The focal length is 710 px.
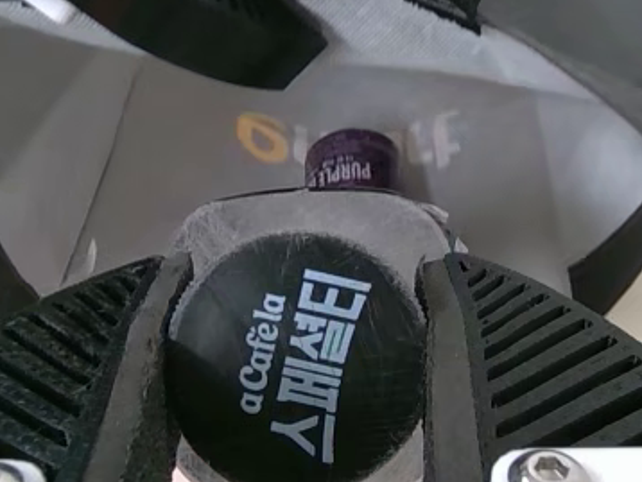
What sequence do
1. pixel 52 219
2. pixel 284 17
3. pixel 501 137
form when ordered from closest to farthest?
pixel 284 17, pixel 52 219, pixel 501 137

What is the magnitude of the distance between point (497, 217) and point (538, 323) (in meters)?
0.290

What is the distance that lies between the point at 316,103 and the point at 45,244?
0.684ft

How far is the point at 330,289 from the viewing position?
99 mm

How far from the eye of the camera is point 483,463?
0.071 meters

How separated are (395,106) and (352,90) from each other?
0.098 feet

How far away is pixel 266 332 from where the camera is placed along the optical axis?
0.099m

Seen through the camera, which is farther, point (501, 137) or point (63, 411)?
point (501, 137)

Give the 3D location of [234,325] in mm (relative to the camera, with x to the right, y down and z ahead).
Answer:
(-12, 12, 100)

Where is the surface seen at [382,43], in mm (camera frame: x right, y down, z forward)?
(20, -62, 220)

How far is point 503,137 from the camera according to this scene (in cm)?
40.3

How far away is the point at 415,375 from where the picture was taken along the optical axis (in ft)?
0.328

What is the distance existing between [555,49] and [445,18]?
0.110 feet

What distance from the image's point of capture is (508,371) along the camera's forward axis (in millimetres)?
88

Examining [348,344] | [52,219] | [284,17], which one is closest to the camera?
[348,344]

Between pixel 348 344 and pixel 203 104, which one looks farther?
pixel 203 104

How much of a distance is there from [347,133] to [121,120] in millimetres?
121

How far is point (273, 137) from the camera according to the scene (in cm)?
43.3

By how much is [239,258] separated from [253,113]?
349mm

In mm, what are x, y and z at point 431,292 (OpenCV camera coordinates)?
(17, 8, 106)

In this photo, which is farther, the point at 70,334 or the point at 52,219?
the point at 52,219

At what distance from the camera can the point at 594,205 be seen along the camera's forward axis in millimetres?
243

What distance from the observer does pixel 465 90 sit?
432mm
